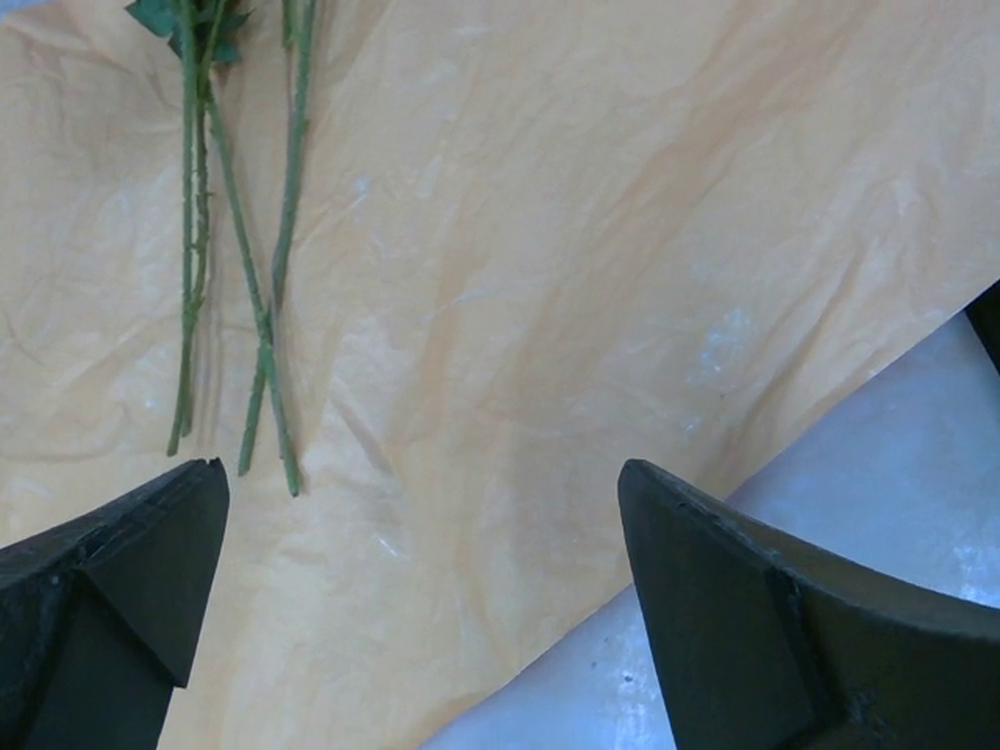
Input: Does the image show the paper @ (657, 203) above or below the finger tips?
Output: above
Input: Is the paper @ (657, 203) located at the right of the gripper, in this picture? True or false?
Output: true
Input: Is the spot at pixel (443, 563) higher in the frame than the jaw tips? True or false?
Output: false
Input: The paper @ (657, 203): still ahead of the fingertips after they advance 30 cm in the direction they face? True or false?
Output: false
